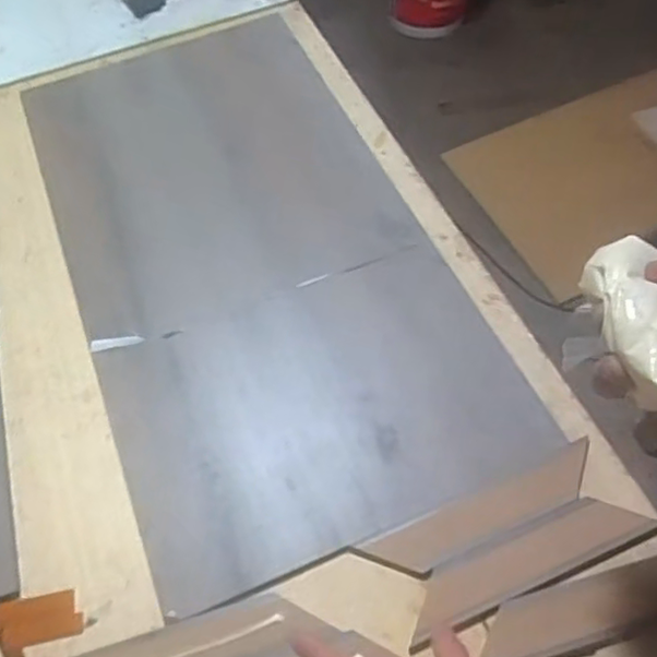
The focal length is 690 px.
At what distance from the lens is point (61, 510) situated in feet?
1.993

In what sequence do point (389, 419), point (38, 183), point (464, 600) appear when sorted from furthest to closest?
point (38, 183), point (389, 419), point (464, 600)

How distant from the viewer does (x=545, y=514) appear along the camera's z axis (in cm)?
56.5

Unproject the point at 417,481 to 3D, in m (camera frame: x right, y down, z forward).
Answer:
(0.076, 0.131, 0.587)

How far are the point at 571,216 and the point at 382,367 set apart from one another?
1638mm

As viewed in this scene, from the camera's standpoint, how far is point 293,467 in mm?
604

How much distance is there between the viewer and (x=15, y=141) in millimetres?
874

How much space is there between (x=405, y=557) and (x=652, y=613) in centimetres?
19.1

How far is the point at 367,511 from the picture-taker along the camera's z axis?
1.888 feet

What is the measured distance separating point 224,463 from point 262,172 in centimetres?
37.0

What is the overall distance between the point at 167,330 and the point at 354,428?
217 mm

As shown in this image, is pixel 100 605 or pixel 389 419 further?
pixel 389 419

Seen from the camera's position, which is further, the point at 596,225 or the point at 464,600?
the point at 596,225

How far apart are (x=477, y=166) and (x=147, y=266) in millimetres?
1516

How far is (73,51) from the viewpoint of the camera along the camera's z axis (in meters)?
0.995

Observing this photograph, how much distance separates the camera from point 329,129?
849 millimetres

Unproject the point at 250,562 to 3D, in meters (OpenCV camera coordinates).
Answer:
(-0.063, 0.190, 0.559)

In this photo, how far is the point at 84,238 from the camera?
775 millimetres

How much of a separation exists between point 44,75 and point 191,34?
0.212 meters

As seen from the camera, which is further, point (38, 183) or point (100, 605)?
point (38, 183)

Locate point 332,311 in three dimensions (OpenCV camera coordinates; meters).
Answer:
(0.004, -0.017, 0.697)

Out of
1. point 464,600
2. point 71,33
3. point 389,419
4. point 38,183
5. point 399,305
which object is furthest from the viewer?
point 71,33

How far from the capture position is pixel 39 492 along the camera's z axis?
61.7 cm
